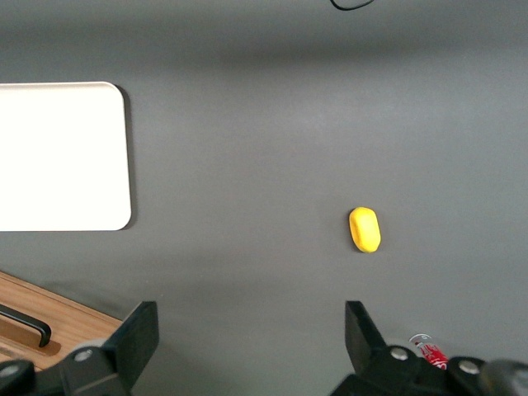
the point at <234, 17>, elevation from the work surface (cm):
0.0
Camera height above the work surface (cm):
57.9
